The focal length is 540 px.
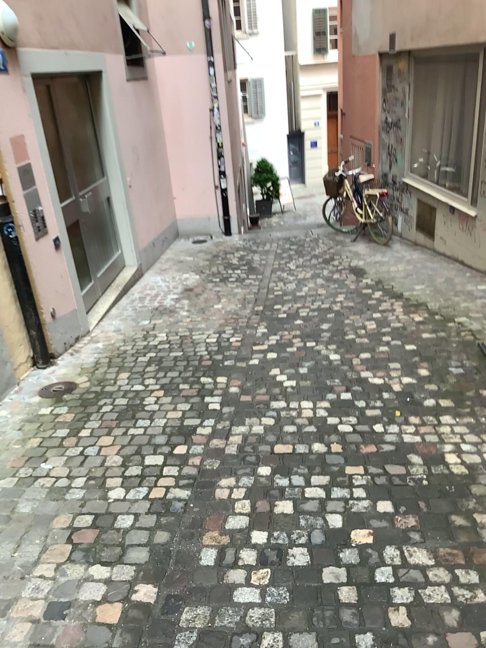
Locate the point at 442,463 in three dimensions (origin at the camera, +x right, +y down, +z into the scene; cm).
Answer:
(98, 72, 264)

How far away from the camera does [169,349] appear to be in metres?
4.41

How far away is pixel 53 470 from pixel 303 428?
53.5 inches

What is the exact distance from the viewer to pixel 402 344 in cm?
410

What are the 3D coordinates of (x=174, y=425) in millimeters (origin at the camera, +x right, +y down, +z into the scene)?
(-396, 639, 3184)

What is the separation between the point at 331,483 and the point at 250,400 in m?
1.02

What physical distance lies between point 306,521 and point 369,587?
0.42 meters

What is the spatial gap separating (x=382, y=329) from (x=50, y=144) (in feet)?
10.3

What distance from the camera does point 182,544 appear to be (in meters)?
2.20

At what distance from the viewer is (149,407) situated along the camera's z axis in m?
3.42

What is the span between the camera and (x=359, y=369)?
377 cm

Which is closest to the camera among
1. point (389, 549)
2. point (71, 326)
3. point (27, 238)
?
point (389, 549)

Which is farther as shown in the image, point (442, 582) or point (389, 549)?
point (389, 549)

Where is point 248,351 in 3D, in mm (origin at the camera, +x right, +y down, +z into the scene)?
(48, 275, 4250)

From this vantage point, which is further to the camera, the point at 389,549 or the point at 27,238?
the point at 27,238

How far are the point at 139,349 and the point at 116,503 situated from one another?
6.89 feet

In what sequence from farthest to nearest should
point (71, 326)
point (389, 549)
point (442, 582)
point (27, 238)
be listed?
1. point (71, 326)
2. point (27, 238)
3. point (389, 549)
4. point (442, 582)

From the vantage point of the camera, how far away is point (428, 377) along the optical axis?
3551 millimetres

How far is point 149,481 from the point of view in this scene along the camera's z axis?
8.61ft

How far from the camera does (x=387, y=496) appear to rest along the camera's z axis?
2.42 meters

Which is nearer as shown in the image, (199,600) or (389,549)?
(199,600)

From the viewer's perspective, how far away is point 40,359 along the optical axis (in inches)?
162

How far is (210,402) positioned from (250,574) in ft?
4.96
